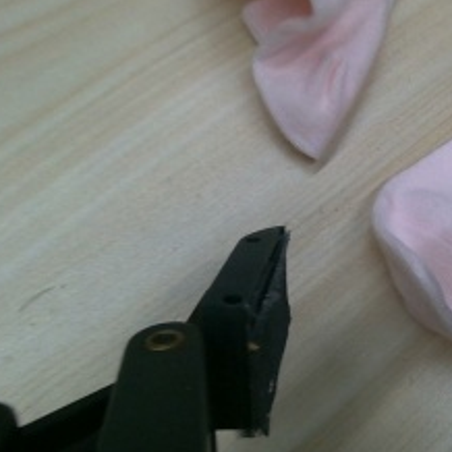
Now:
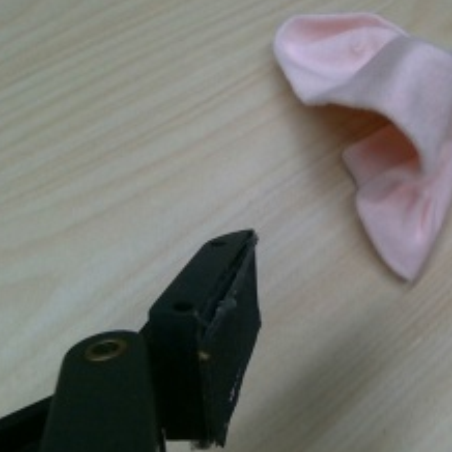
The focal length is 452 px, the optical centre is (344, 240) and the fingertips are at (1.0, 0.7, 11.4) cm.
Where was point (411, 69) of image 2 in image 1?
out of view
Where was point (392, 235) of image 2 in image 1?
[292, 103]
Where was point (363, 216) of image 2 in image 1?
[260, 83]
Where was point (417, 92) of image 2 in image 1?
out of view
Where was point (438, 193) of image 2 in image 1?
[353, 54]
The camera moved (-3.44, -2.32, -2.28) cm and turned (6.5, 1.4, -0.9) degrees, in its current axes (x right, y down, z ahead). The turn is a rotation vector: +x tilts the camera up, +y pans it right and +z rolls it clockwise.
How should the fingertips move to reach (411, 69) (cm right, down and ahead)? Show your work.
Match in image 1: out of view, so can't triangulate
Depth ≈ 13.7 cm
Right of the camera = (x - centre x) × depth / focal length = (411 - 344) × 13.7 / 452 = 2.0 cm
Down from the camera = (y - centre y) × depth / focal length = (69 - 240) × 13.7 / 452 = -5.2 cm
Offset = (right, down, depth) - fingertips = (2.0, -5.2, 13.7) - (1.0, 0.7, 11.4) = (1.0, -5.9, 2.3) cm
Is that point where the fingertips would close? no
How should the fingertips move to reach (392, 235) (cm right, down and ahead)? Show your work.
Match in image 1: (292, 103)
Lens distortion: small
Without the rotation = (292, 103) rotated by (-6.5, -1.4, 0.9) degrees = (284, 156)
Parallax in x = 284 - 392 = -108 px
Pixels from centre = 284 - 344 = -60 px
Depth = (focal length × move right - pixels from centre × move ahead) / parallax = (452 × (-3.44) - (-60) × (-2.28)) / (-108) = (-1554.88 - 136.8) / (-108) = -1691.68 / (-108) = 15.7 cm
Right of the camera = (x - centre x) × depth / focal length = (392 - 344) × 15.7 / 452 = 1.7 cm
Down from the camera = (y - centre y) × depth / focal length = (235 - 240) × 15.7 / 452 = -0.2 cm
Offset = (right, down, depth) - fingertips = (1.7, -0.2, 15.7) - (1.0, 0.7, 11.4) = (0.7, -0.9, 4.3) cm
Is that point where the fingertips would close? no
